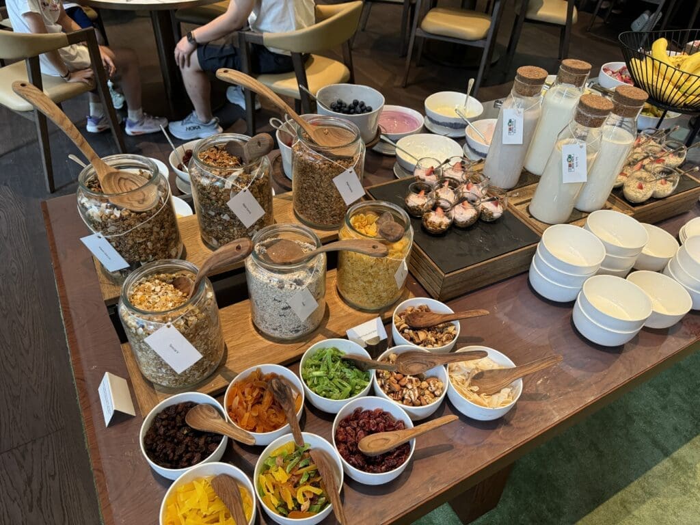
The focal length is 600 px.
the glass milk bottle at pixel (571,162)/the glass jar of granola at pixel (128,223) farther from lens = The glass milk bottle
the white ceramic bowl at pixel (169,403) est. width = 12 centimetres
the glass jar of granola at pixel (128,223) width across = 16 centimetres
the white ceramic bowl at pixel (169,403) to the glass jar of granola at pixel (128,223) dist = 25 centimetres
